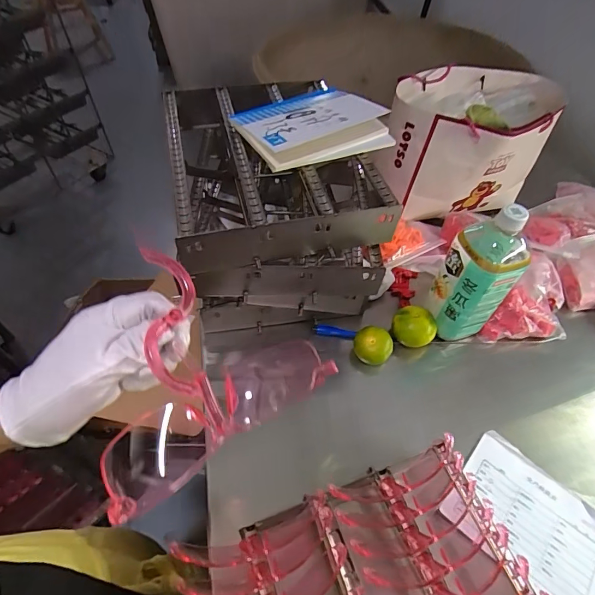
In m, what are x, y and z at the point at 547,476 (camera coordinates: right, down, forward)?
(0.311, 0.222, 0.494)

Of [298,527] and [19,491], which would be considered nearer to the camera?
[298,527]

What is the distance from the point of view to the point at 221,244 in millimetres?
414

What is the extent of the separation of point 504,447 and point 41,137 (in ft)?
7.715

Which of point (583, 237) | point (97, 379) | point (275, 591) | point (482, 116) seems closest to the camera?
point (97, 379)

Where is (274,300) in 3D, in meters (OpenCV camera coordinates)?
(-0.031, 0.004, 0.532)

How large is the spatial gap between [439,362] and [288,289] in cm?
32.4

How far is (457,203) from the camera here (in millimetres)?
725

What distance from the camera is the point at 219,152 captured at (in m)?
0.663

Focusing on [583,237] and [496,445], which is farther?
[583,237]

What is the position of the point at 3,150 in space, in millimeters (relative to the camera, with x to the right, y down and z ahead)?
(-1379, -686, 1862)

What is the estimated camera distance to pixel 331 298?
1.754 ft

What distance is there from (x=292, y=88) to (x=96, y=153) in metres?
1.937

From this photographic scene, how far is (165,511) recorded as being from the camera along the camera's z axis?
99.4 centimetres

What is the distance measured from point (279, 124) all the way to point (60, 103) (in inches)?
80.78

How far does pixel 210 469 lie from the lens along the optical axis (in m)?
0.705

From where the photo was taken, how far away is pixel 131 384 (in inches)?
10.65

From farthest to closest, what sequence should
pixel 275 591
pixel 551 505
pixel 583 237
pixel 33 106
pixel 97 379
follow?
1. pixel 33 106
2. pixel 583 237
3. pixel 551 505
4. pixel 275 591
5. pixel 97 379

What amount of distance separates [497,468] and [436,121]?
499 millimetres

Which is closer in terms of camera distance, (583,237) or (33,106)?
(583,237)

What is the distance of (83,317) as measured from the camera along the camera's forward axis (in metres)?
0.245

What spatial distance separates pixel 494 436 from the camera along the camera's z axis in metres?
0.519

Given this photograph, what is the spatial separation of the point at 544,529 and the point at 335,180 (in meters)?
0.601
